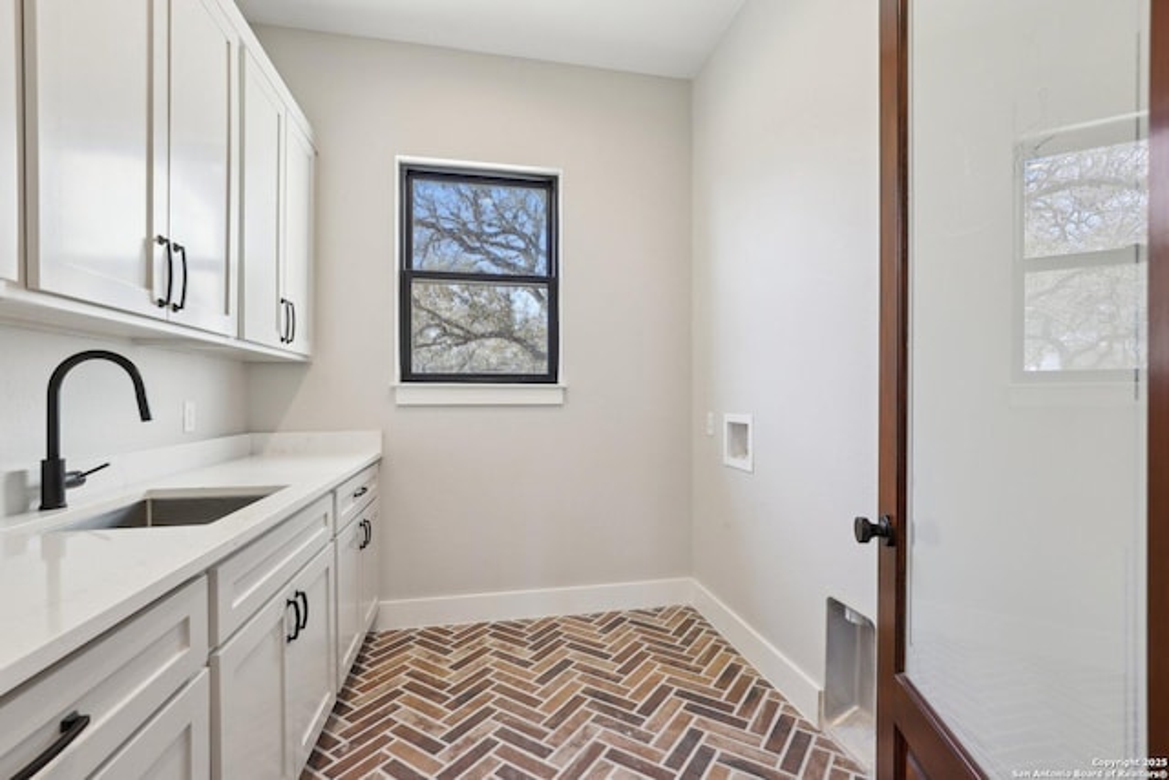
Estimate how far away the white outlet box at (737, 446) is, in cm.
267.5
